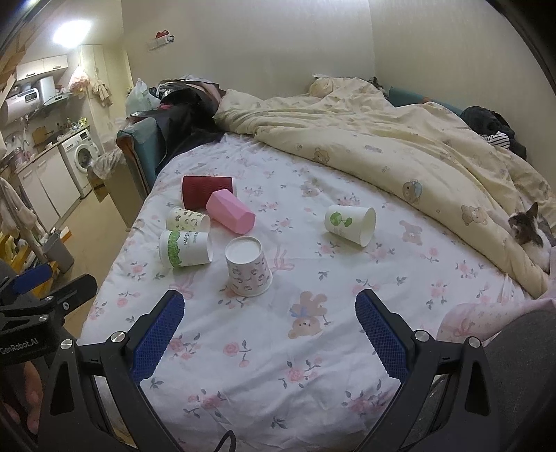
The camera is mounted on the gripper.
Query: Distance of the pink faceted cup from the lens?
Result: About 0.40 m
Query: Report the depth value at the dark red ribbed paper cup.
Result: About 0.46 m
